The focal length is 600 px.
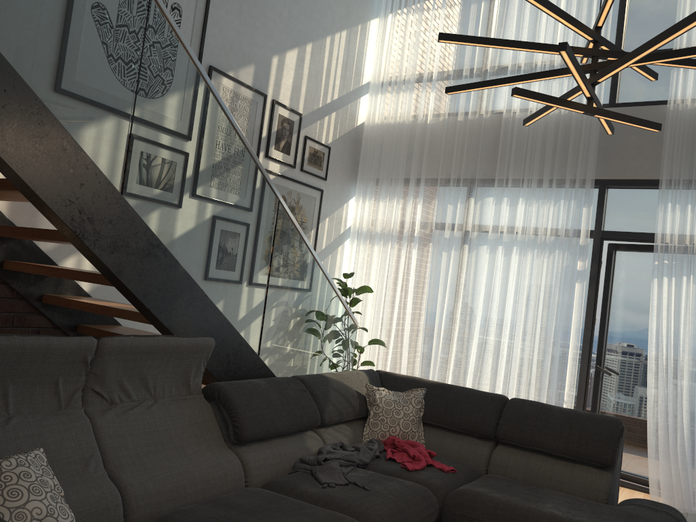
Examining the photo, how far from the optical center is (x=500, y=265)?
529 cm

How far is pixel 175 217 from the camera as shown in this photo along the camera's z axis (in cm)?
286

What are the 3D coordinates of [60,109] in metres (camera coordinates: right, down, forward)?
(-1.12, -0.59, 2.34)

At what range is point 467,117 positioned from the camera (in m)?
5.75

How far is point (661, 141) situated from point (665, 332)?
155 cm

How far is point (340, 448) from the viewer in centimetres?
329

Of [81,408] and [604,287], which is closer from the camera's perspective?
[81,408]

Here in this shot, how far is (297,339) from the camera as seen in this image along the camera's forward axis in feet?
12.3

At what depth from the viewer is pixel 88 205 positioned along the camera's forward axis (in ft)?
7.96

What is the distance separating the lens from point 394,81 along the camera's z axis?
240 inches

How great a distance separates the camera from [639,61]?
6.43 ft

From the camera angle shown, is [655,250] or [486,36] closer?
[655,250]

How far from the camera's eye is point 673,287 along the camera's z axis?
462 cm

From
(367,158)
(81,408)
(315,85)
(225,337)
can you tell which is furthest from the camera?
(367,158)

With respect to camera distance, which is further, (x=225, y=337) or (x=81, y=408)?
(x=225, y=337)

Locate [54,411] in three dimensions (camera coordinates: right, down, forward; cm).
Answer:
(-110, 56, 225)

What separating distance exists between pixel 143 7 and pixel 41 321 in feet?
6.45

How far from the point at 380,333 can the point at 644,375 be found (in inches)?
92.3

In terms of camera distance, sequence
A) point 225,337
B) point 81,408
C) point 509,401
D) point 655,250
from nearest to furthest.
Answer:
point 81,408 < point 225,337 < point 509,401 < point 655,250

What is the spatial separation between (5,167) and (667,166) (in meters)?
4.47

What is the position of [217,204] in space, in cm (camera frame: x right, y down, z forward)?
(-67, -29, 308)

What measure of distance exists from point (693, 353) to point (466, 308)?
1.79 m

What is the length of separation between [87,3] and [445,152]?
150 inches
